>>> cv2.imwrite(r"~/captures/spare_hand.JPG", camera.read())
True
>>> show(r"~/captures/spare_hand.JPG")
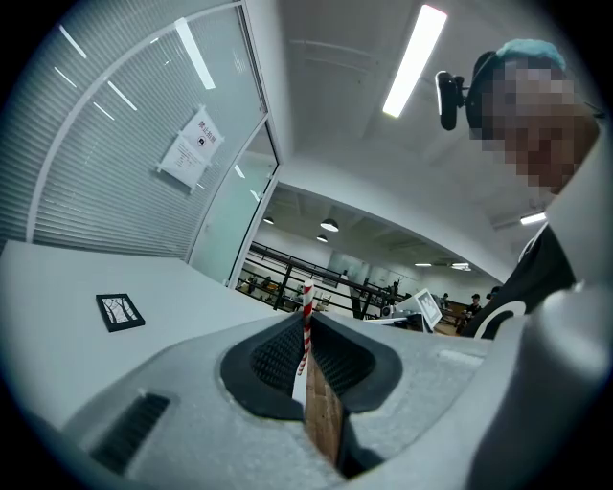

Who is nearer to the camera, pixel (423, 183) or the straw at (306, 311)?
straw at (306, 311)
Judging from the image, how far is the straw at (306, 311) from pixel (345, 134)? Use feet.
10.4
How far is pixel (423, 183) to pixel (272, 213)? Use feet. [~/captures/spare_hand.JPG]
13.6
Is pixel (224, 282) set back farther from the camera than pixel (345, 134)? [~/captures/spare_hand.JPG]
no
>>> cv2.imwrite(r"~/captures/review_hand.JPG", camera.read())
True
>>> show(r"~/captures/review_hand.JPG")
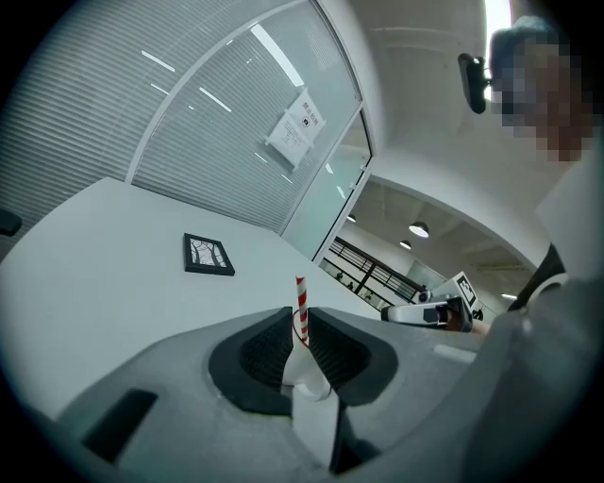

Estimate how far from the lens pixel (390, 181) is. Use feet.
6.1
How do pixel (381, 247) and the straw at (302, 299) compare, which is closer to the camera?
straw at (302, 299)
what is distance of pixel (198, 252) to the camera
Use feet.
1.0
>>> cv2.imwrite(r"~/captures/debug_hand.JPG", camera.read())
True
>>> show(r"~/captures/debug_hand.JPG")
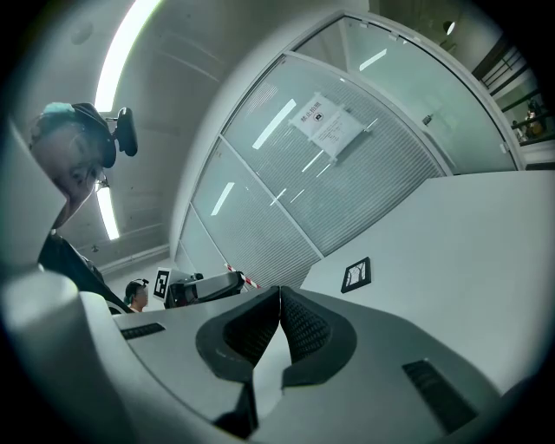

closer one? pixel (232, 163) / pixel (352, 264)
pixel (352, 264)
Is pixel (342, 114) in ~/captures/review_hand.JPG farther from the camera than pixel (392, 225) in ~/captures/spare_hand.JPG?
no
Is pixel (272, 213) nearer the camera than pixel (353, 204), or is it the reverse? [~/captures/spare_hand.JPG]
pixel (353, 204)
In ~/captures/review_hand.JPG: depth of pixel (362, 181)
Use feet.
6.4
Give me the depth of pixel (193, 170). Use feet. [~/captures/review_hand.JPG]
1.8
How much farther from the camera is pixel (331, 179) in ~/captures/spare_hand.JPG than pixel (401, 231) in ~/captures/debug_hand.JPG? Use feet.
6.0
